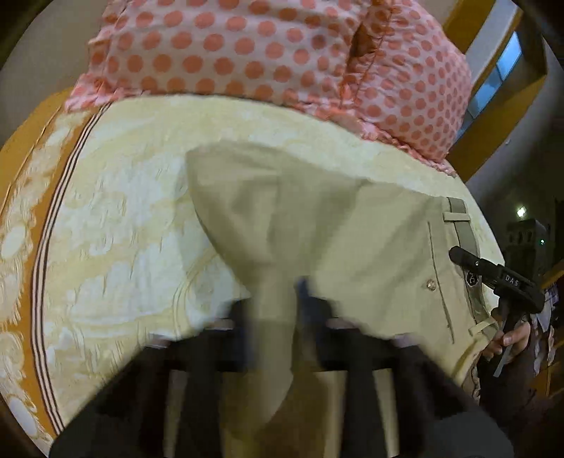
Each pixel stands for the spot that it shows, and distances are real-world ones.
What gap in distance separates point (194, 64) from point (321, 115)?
0.719 ft

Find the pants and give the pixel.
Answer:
[353,240]

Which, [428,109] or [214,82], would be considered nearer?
[214,82]

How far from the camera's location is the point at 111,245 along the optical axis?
0.377 ft

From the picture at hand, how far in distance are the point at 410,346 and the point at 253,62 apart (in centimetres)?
34.3

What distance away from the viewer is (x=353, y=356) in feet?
0.199

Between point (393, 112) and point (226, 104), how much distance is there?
335 mm

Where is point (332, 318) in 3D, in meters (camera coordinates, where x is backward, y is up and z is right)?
(-0.086, -0.038, 0.022)

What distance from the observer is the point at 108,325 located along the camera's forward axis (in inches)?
3.43

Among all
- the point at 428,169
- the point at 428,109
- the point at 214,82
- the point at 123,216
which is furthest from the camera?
the point at 428,169

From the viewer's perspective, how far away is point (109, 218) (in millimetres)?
124

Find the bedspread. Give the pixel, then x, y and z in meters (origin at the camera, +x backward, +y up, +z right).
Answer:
[123, 229], at (-0.124, 0.001, -0.111)

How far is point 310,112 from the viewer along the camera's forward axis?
315 mm

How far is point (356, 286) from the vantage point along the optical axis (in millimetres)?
154

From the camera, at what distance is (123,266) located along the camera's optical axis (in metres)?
0.110

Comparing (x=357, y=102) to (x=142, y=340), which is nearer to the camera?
(x=142, y=340)

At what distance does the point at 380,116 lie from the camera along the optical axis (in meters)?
0.369

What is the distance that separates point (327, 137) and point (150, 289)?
0.287 m

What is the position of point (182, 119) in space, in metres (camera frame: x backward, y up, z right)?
(-0.209, 0.129, -0.114)
